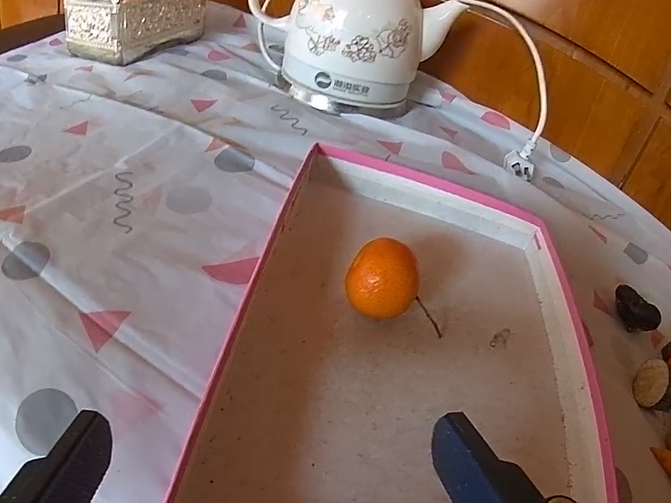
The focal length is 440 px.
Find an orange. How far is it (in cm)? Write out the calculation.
Location: (382, 280)
Endpoints: (381, 237), (381, 318)
Apparent size = 318 − 237 = 81 px
Physical size ≈ 4.0 cm
Distance from the camera = focal length × physical size / apparent size = 440 × 4.0 / 81 = 21.7 cm
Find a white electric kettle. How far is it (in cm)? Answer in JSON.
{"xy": [358, 30], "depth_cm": 36.0}
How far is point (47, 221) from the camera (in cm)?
24.8
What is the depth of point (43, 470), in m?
0.074
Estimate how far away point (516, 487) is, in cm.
7.0
